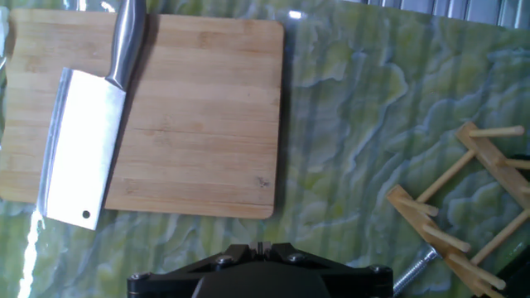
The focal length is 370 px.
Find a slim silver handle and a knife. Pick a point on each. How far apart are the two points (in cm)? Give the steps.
Slim silver handle: at (129, 26), depth ≈ 43.0 cm
Knife: at (91, 94), depth ≈ 44.7 cm
Offset in the image plane ≈ 9.2 cm
Depth offset = 44.7 − 43.0 = 1.7 cm
Distance = √(offset in the image plane² + depth offset²) = √(9.2² + 1.7²) = 9.4 cm
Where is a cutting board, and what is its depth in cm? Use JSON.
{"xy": [195, 168], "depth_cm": 44.9}
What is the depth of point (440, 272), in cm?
45.4
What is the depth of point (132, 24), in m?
0.430
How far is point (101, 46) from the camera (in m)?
0.451
